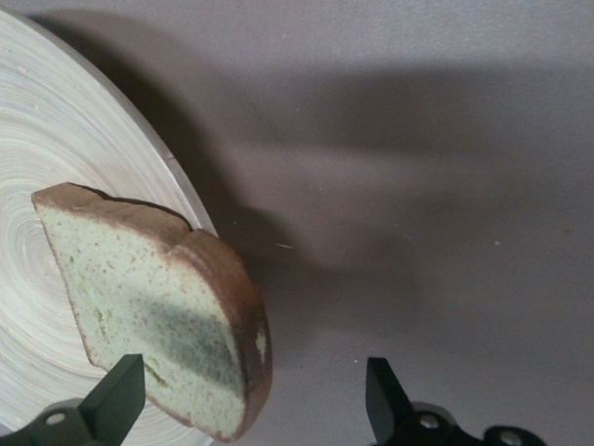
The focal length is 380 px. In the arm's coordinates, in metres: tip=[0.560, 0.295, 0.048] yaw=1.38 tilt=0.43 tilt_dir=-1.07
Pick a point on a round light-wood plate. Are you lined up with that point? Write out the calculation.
Round light-wood plate: at (50, 121)
Where the gripper would land: (258, 366)
Offset right in the picture: about -0.124 m
Offset up in the picture: about 0.096 m
Picture right, in the arm's axes = (cos(yaw), sin(yaw)) = (cos(1.38), sin(1.38)) = (0.190, 0.982)
Picture up, in the arm's axes = (-sin(yaw), cos(yaw)) = (-0.982, 0.190)
Move = offset right * picture right + offset up * picture up = -0.124 * (0.190, 0.982) + 0.096 * (-0.982, 0.190) = (-0.118, -0.104) m
Goal = tip + move = (0.560, 0.295) + (-0.118, -0.104) = (0.442, 0.191) m
Length of the move = sqrt((-0.118)^2 + (-0.104)^2) = 0.157 m
Lined up (within 0.02 m)? 0.157 >= 0.02, so no
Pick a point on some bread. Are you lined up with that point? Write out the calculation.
Bread: at (158, 289)
Where the gripper would land: (258, 366)
Offset right in the picture: about -0.044 m
Offset up in the picture: about 0.032 m
Picture right, in the arm's axes = (cos(yaw), sin(yaw)) = (cos(1.38), sin(1.38)) = (0.190, 0.982)
Picture up, in the arm's axes = (-sin(yaw), cos(yaw)) = (-0.982, 0.190)
Move = offset right * picture right + offset up * picture up = -0.044 * (0.190, 0.982) + 0.032 * (-0.982, 0.190) = (-0.040, -0.037) m
Goal = tip + move = (0.560, 0.295) + (-0.040, -0.037) = (0.520, 0.258) m
Length of the move = sqrt((-0.040)^2 + (-0.037)^2) = 0.054 m
Lined up (within 0.02 m)? 0.054 >= 0.02, so no
